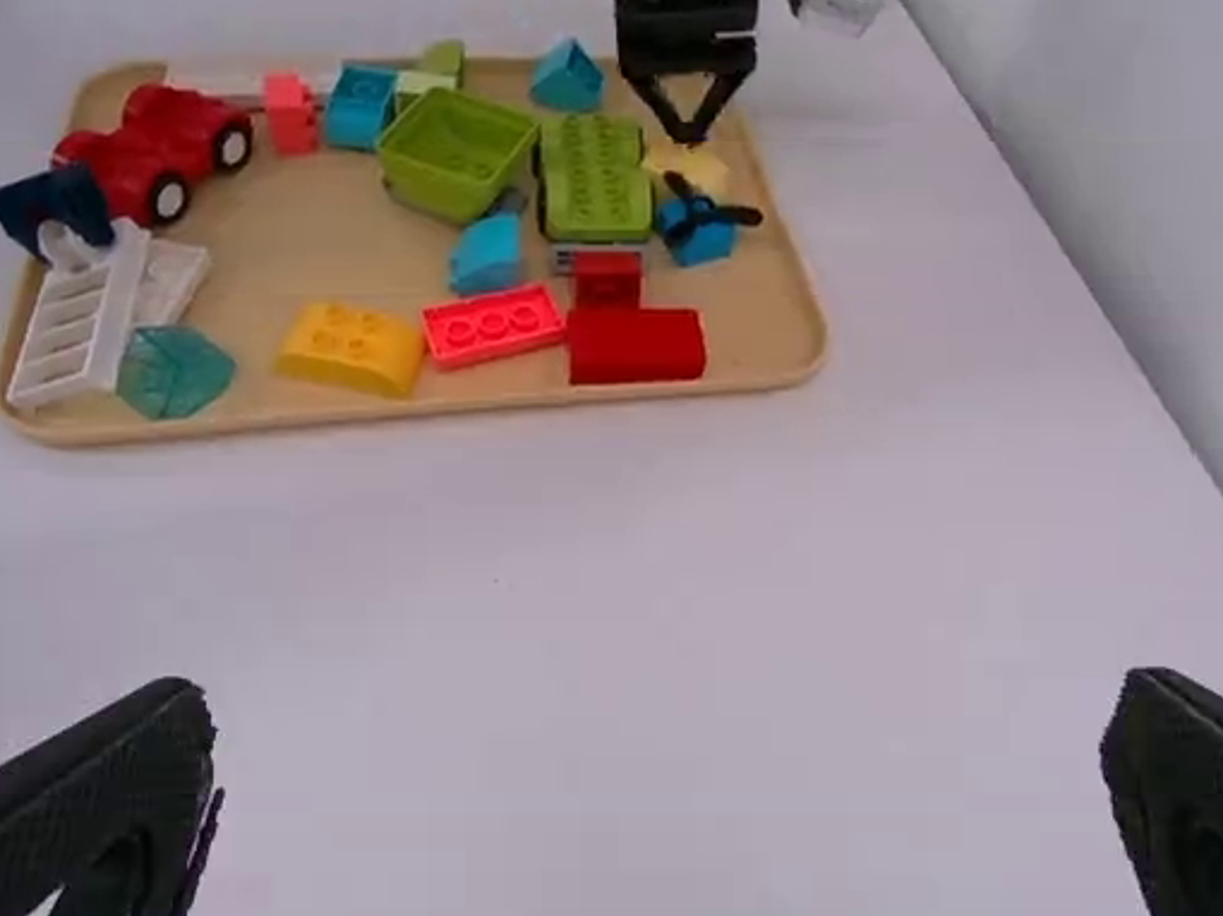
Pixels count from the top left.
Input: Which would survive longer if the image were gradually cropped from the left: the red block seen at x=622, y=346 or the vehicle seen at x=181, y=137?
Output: the red block
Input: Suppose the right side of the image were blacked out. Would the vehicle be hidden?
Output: no
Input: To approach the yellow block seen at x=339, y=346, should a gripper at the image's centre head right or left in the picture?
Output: left
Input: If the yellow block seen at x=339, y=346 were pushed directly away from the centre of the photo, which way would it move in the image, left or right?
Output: left
